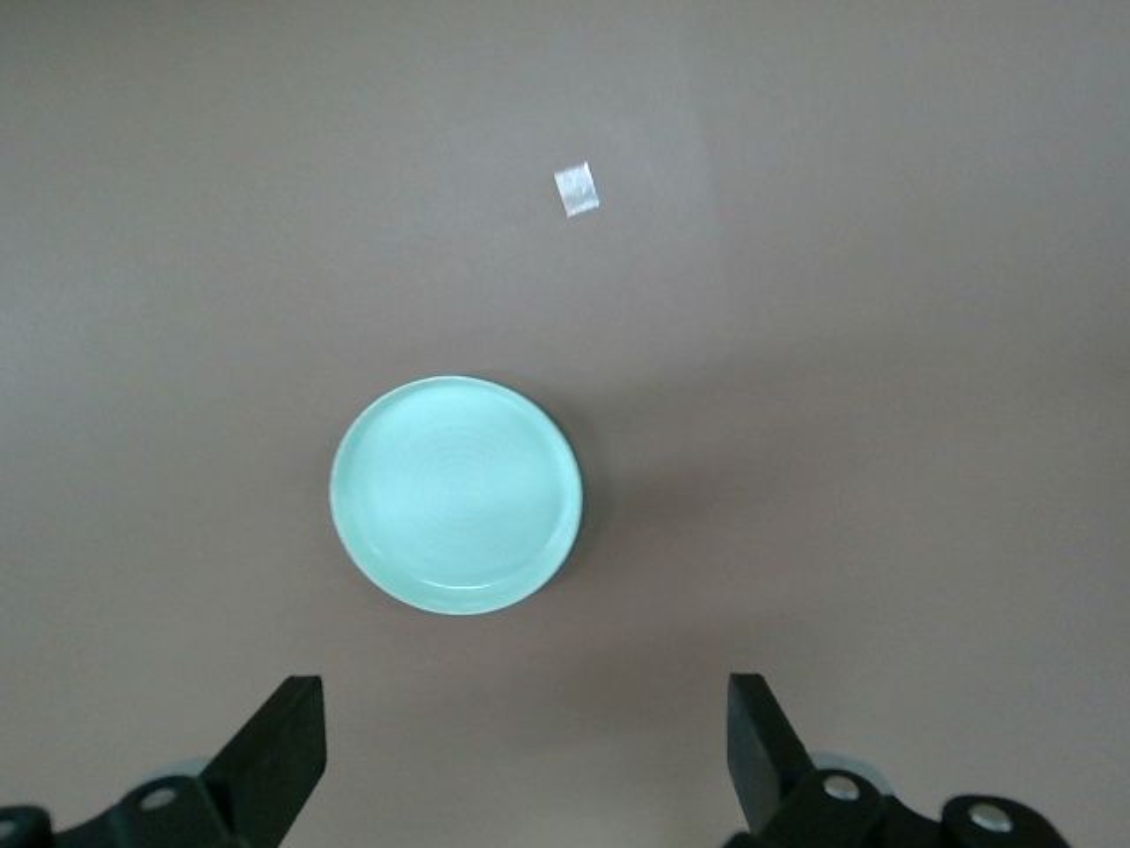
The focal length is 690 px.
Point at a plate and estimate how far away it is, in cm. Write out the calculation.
Location: (456, 499)
Edge pixels: (331, 495), (581, 495)
Span in the image = 581 - 331 = 250 px
True span ≈ 18.7 cm
Depth = focal length * true span / span in the image = 690 * 18.7 / 250 = 51.6 cm
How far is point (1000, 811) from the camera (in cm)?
9.5
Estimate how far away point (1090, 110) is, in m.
0.46
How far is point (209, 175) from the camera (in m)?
0.47
